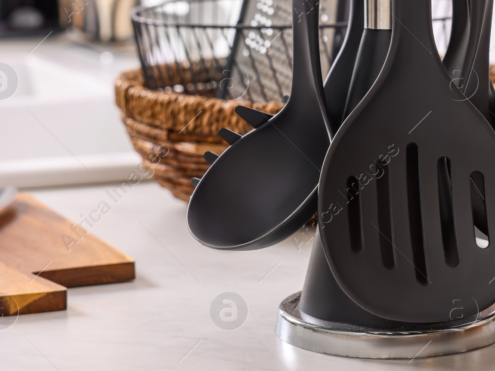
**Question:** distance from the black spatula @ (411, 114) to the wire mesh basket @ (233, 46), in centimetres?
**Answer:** It's about 35.4 centimetres.

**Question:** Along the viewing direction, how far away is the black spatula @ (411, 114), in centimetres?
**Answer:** Estimated at 77.5 centimetres.

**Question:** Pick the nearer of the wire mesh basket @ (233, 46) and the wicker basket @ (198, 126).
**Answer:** Should be the wicker basket.

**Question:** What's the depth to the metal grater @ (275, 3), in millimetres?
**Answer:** The metal grater @ (275, 3) sits about 1130 millimetres away.

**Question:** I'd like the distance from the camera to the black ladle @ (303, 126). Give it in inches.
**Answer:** Maybe 32.5 inches.

